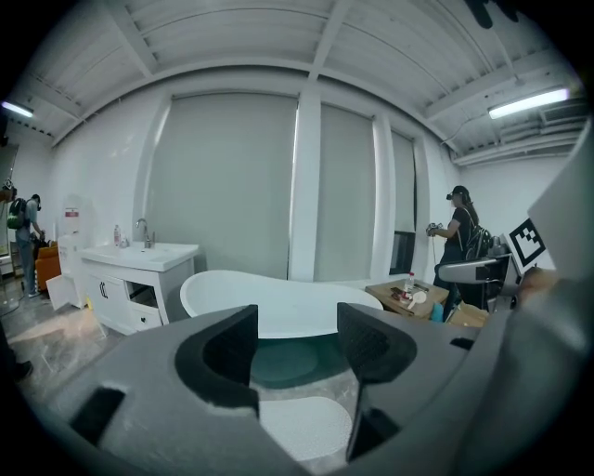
### Estimate the distance from the camera to pixel (277,133). Measure in m.
1.24

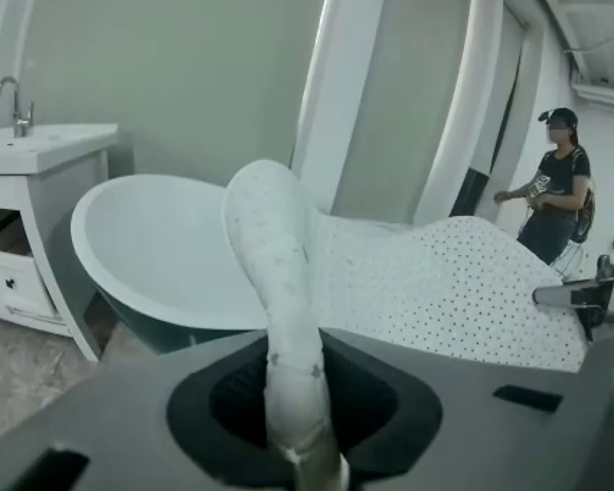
### Estimate the distance from the camera to pixel (175,238). Measure in m.
0.75

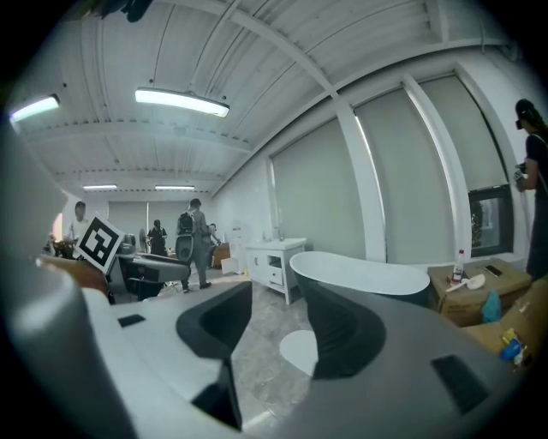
### Estimate the distance from the camera to pixel (218,203). Measure in m.
4.85

